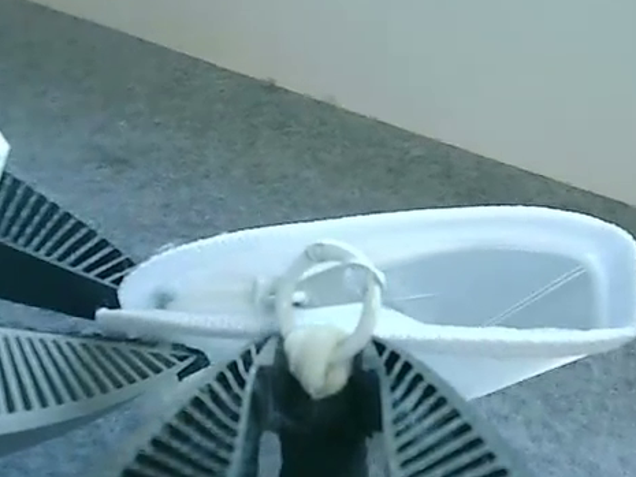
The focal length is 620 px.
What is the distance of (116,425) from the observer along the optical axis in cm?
30.8

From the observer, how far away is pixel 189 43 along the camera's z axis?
23.77 inches

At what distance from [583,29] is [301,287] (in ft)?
1.337

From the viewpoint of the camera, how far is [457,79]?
0.518 m

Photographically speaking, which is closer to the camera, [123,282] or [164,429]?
[164,429]

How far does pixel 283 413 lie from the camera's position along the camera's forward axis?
0.388 feet

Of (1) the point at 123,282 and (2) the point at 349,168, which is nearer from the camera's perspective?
(1) the point at 123,282

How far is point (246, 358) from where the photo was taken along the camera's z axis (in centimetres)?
12.0

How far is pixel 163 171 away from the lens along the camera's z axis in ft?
1.541

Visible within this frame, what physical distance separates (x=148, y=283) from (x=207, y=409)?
0.068m

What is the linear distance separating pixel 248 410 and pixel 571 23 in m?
0.450

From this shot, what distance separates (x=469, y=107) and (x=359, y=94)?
10.3 centimetres

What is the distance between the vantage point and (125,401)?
16.0cm

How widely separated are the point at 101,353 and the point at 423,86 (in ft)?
1.420

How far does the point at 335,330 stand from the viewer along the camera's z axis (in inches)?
4.90

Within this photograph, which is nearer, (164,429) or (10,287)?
(164,429)

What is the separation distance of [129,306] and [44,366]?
0.086 ft

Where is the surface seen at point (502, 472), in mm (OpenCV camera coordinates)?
(26, 33, 86)

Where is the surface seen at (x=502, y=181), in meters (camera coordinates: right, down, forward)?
(0.158, -0.049, 0.518)

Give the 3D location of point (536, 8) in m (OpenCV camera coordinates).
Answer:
(0.167, -0.176, 0.460)

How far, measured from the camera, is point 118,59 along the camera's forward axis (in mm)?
591

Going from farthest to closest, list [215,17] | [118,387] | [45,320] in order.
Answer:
[215,17]
[45,320]
[118,387]

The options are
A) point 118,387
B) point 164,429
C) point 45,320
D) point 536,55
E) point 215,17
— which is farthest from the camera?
point 215,17
